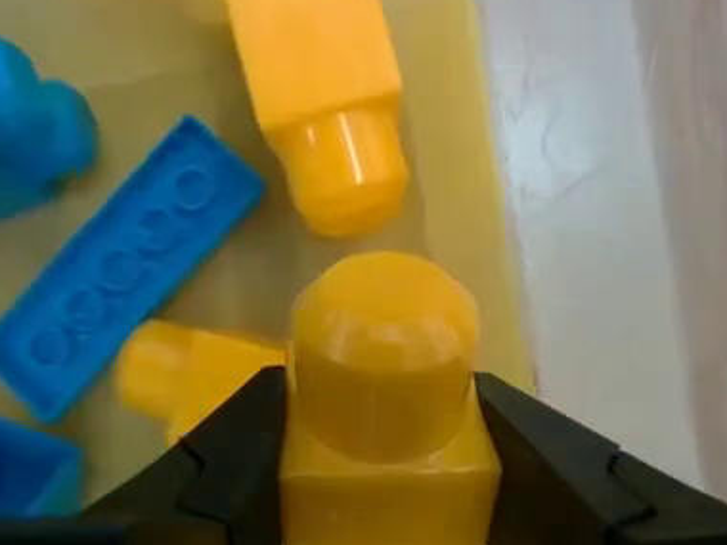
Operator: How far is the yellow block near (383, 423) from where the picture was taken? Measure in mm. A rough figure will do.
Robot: Around 80 mm
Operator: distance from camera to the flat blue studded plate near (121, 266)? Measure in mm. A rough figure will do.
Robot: Around 179 mm
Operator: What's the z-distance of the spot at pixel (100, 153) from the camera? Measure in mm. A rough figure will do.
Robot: Around 193 mm
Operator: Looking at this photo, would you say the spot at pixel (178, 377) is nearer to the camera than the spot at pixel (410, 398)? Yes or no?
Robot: No
